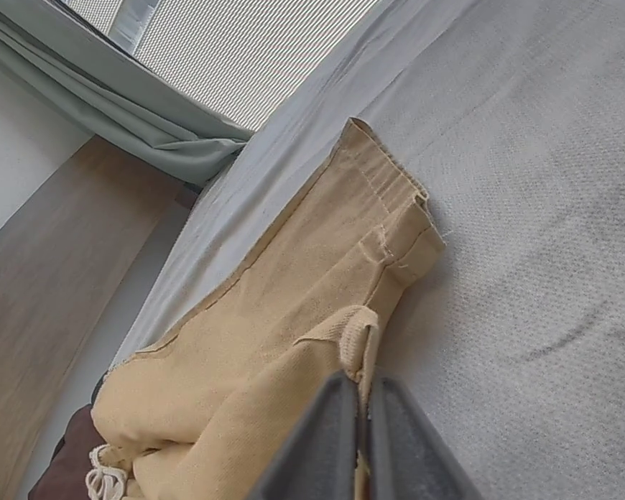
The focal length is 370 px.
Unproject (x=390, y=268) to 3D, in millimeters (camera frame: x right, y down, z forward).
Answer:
(26, 6, 125)

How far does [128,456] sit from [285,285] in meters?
0.258

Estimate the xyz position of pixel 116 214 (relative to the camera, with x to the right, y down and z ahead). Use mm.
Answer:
(-662, -100, 1196)

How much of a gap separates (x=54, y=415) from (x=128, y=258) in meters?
0.514

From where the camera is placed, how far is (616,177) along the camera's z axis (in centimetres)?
9.6

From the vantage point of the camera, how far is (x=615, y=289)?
8.4 cm

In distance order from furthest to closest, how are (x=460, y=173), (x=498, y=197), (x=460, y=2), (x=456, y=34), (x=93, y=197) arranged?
(x=93, y=197) → (x=460, y=2) → (x=456, y=34) → (x=460, y=173) → (x=498, y=197)

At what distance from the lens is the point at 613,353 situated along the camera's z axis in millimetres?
77

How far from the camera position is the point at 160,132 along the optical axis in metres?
1.200

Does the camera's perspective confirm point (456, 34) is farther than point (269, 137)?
No

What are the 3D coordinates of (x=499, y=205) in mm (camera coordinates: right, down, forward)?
(77, -17, 140)

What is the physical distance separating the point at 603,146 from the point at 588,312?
2.46 inches

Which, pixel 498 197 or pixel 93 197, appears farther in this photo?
pixel 93 197

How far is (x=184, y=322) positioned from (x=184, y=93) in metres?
0.964

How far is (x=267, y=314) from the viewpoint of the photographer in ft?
0.900

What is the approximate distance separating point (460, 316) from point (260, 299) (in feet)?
0.639

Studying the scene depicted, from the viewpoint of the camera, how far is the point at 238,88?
1175 mm

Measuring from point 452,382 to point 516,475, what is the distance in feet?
0.129

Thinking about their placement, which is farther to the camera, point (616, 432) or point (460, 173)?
point (460, 173)

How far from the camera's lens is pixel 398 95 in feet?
1.007

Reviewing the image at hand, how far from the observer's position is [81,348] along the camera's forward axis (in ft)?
3.129

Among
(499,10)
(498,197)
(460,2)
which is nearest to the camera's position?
(498,197)

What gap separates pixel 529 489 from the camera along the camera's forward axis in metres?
0.081
